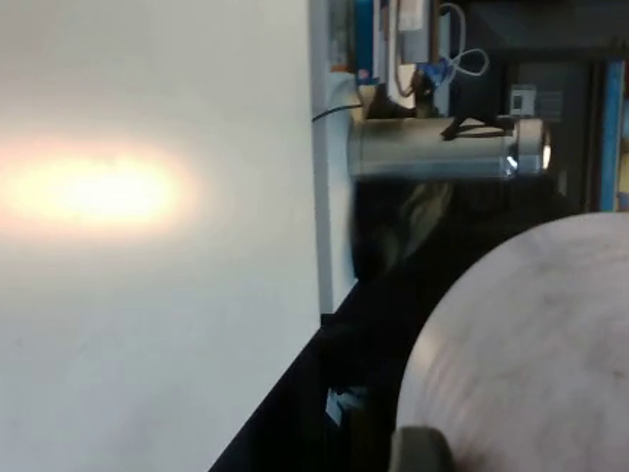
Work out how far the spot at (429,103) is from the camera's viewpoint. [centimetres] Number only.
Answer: 106
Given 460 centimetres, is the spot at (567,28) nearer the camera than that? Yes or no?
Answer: Yes.
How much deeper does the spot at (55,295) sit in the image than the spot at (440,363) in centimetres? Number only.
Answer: 32
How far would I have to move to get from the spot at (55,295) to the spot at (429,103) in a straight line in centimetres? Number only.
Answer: 69
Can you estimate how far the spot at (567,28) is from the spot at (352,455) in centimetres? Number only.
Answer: 121
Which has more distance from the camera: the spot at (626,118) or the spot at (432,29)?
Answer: spot at (626,118)
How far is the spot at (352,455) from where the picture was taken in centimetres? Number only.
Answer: 233
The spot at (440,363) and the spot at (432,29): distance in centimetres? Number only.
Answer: 80
